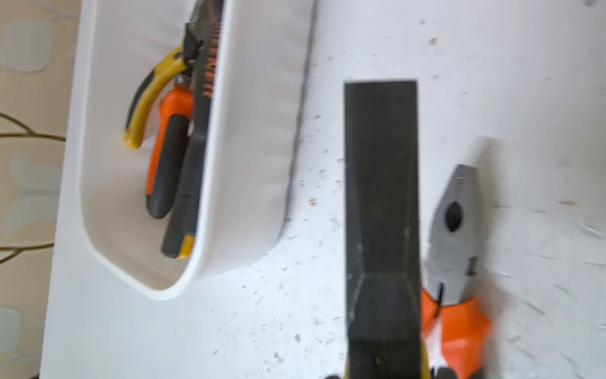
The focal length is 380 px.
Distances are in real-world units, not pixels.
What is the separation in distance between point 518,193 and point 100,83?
1.011 feet

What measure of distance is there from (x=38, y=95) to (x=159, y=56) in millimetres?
304

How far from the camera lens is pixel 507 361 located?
5.95 inches

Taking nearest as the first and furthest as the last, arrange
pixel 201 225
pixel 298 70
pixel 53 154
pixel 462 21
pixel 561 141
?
1. pixel 561 141
2. pixel 462 21
3. pixel 201 225
4. pixel 298 70
5. pixel 53 154

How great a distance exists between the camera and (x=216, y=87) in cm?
19.2

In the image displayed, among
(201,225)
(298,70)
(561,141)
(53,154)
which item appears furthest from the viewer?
(53,154)

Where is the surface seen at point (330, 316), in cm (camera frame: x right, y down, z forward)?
(1.8, 6.8, 22.1)

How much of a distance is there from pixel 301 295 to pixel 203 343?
4.50 inches

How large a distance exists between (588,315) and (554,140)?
66 mm

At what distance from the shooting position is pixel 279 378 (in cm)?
25.1

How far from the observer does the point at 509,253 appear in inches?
5.93

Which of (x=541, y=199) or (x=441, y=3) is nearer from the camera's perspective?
(x=541, y=199)

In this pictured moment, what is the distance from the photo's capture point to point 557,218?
0.451 feet

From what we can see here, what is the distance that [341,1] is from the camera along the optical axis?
219mm

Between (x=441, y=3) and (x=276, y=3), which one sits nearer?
(x=441, y=3)

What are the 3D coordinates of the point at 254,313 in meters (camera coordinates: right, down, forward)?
(-0.029, 0.078, 0.270)

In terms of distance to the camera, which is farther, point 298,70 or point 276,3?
point 298,70

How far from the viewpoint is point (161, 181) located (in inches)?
11.47

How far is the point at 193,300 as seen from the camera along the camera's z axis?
323mm

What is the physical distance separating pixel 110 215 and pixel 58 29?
36.3cm

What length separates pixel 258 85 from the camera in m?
0.208

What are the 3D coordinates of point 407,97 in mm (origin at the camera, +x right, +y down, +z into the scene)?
(18, -15, 62)

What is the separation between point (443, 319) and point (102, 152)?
0.908 ft
